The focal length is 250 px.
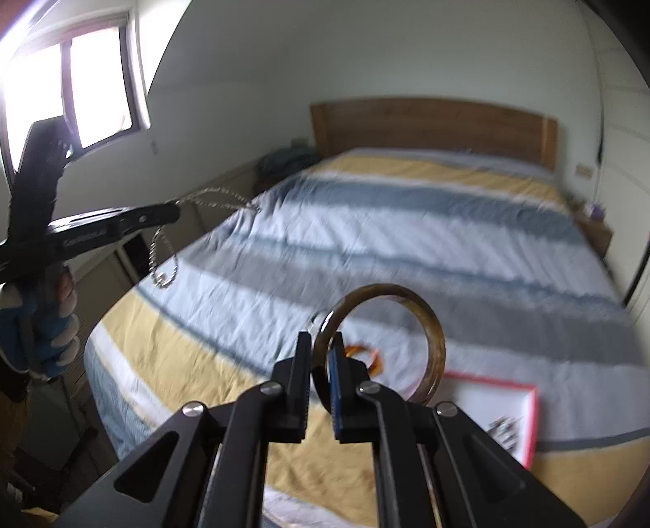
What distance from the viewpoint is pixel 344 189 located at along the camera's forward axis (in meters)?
1.248

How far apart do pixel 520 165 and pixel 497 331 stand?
129.9 centimetres

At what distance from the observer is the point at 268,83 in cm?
172.9

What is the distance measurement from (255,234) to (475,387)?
2.853 feet

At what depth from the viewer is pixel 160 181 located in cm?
124.8

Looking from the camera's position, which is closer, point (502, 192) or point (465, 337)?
point (465, 337)

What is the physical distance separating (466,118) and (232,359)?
1.813 m

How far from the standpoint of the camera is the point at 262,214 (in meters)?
1.104

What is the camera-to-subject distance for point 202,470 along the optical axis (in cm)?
4.6

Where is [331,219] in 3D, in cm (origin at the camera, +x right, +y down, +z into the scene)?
(2.6, -17.2, 97.0)

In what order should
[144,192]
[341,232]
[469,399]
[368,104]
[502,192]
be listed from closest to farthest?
[469,399]
[341,232]
[502,192]
[144,192]
[368,104]

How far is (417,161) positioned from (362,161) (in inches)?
13.09

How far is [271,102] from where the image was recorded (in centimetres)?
183.5

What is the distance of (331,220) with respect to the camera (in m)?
0.970

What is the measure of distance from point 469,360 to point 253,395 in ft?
1.537

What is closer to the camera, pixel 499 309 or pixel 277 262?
pixel 499 309

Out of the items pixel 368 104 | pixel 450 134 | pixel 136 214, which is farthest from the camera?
pixel 368 104

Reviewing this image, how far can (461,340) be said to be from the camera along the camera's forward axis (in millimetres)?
445

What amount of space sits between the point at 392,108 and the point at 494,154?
76.6 cm

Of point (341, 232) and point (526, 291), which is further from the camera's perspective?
point (341, 232)

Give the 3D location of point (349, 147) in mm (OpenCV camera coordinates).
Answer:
(191, -893, 1790)

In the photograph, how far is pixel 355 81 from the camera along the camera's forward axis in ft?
4.854

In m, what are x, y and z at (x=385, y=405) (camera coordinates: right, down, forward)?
(0.019, 0.044, 0.069)
